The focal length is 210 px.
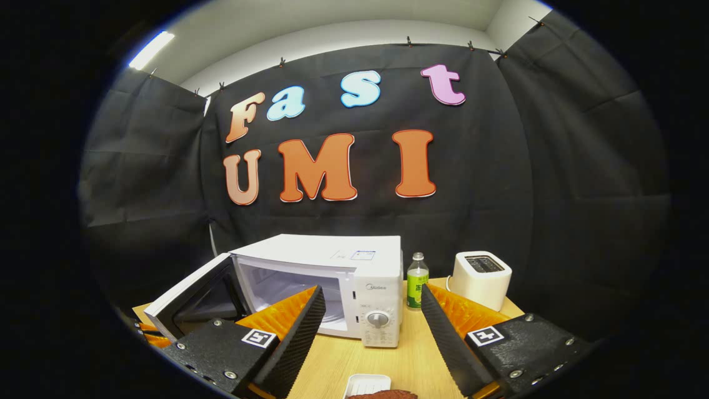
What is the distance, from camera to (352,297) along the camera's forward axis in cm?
36.2

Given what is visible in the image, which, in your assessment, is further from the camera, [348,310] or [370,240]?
[370,240]

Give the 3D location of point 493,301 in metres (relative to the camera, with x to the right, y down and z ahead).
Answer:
(0.353, 0.306, 0.359)

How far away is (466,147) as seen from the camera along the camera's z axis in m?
0.724

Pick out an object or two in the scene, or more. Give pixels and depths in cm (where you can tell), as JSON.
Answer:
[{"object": "white toaster", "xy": [481, 279], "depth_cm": 37.5}, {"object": "white microwave", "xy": [345, 282], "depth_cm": 36.8}, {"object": "small white tray", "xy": [360, 385]}, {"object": "green-labelled bottle", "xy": [416, 281], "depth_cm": 49.3}, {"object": "wooden table", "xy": [400, 364]}]

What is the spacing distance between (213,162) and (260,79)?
2.099 ft

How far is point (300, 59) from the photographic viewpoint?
88.0 cm

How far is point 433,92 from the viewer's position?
746mm

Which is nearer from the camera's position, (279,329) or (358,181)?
(279,329)

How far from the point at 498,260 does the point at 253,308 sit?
0.732m

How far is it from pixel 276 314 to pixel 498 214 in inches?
35.04

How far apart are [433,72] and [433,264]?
3.401 feet

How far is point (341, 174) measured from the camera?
84.3 cm

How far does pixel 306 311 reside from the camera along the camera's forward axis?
0.108 m

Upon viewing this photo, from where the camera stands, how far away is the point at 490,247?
2.305ft

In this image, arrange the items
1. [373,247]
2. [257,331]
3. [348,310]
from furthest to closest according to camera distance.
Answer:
[373,247] > [348,310] > [257,331]

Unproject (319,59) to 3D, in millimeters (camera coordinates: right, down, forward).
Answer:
(-223, -892, 858)

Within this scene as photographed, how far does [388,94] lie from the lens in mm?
791
